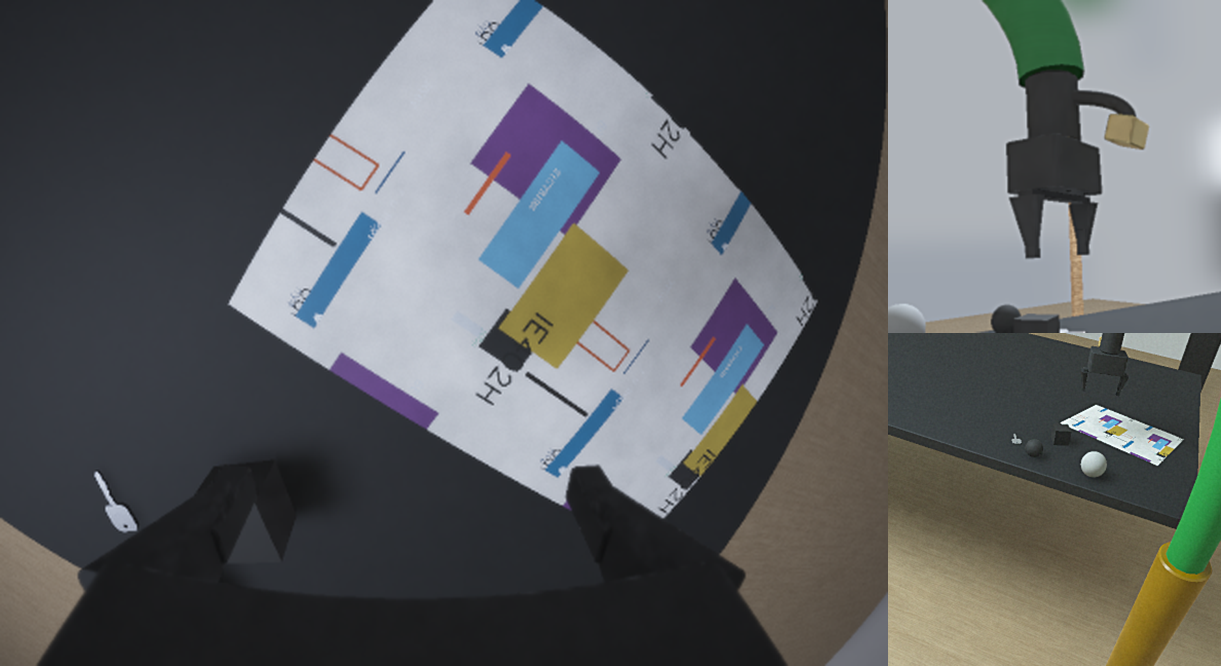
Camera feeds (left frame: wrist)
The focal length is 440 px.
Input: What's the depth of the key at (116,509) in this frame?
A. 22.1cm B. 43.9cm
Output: A. 22.1cm
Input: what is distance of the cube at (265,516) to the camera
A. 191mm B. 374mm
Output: A. 191mm
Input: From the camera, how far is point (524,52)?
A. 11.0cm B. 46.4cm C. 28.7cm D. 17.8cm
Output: D. 17.8cm
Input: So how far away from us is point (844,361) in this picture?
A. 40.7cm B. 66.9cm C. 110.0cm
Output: C. 110.0cm
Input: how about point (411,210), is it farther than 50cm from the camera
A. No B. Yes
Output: A. No
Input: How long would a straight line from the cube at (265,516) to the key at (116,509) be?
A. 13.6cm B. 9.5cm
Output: A. 13.6cm
